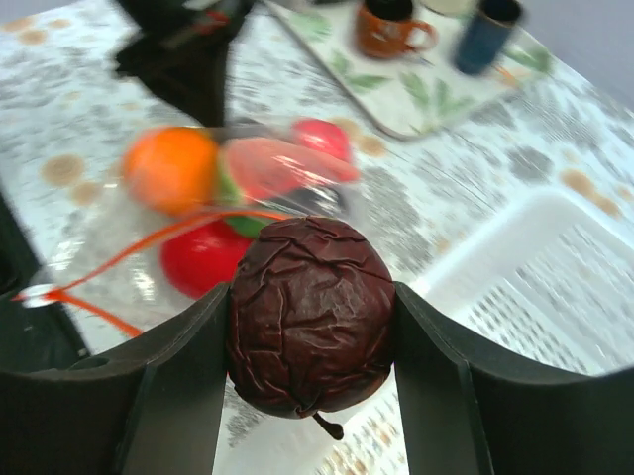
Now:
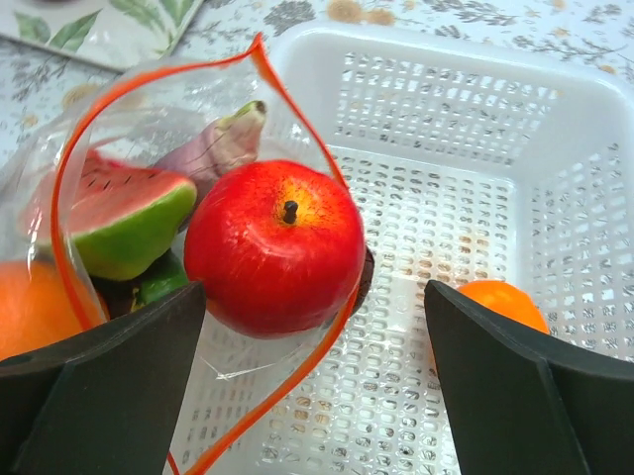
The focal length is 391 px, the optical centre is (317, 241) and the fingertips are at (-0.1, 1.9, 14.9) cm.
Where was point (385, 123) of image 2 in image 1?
[561, 290]
